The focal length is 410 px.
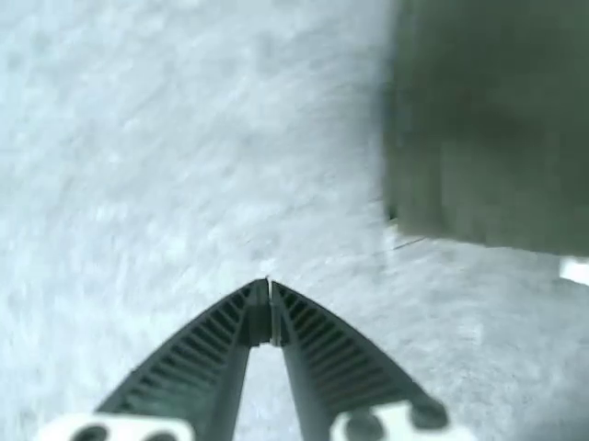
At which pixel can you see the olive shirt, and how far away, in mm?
[488,130], 191 mm

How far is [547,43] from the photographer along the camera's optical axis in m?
0.18

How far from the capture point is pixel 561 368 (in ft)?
0.69

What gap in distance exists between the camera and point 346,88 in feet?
0.64

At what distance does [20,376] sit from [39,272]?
0.07 metres

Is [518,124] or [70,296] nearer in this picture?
[518,124]

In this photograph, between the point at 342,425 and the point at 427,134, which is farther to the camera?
the point at 427,134

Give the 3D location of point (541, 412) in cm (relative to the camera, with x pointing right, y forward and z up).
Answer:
(13.0, 21.7, -10.0)

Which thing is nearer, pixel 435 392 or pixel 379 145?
pixel 379 145

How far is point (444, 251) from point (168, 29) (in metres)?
0.17

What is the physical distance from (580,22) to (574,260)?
0.11m

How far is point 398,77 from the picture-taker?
191 mm

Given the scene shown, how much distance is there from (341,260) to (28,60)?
19.1 cm

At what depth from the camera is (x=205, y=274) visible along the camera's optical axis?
228 millimetres

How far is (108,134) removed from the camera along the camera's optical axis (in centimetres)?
21.7

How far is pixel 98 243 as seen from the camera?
233 millimetres

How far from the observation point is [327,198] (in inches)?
8.23

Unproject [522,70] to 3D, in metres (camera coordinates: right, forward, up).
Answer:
(0.101, 0.183, 0.066)
